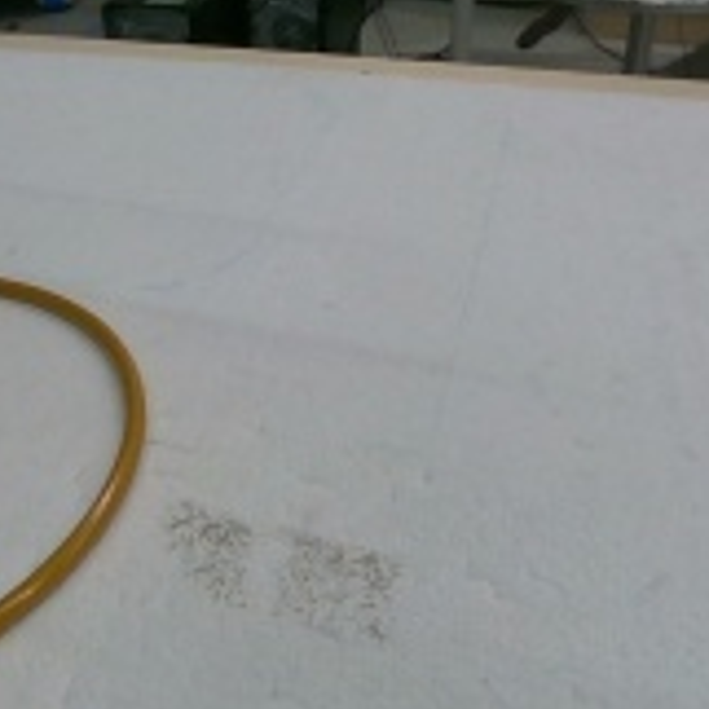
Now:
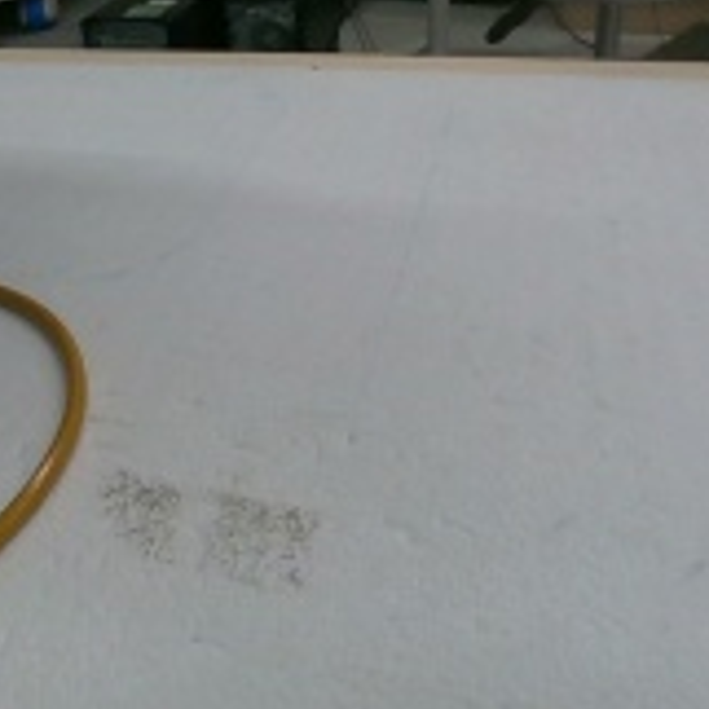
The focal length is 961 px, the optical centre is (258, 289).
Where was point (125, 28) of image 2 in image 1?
[148, 15]
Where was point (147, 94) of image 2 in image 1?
[193, 93]
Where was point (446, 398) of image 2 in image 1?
[525, 438]
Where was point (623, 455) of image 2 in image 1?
out of view
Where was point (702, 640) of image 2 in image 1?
out of view
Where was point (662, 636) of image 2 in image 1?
out of view
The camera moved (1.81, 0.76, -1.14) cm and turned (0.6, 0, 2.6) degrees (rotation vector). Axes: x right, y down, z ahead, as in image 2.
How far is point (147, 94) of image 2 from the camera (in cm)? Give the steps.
In image 1: (193, 93)
Lens distortion: small
Corrected for the turn = (193, 93) rotated by (-0.6, 0, -2.6) degrees = (185, 107)
Disparity in x = 185 − 147 = 38 px
Pixels from centre = 185 − 258 = -73 px
Depth = (focal length × move right − pixels from centre × move ahead) ÷ disparity = (961 × 1.81 − (-73) × (-1.14)) ÷ 38 = (1739.41 − 83.22) ÷ 38 = 1656.19 ÷ 38 = 43.6 cm
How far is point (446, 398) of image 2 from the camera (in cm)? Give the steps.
In image 1: (525, 438)
Lens distortion: small
Corrected for the turn = (525, 438) rotated by (-0.6, 0, -2.6) degrees = (532, 436)
Disparity in x = 532 − 446 = 86 px
Pixels from centre = 532 − 258 = 274 px
Depth = (focal length × move right − pixels from centre × move ahead) ÷ disparity = (961 × 1.81 − 274 × (-1.14)) ÷ 86 = (1739.41 − (-312.36)) ÷ 86 = 2051.77 ÷ 86 = 23.9 cm
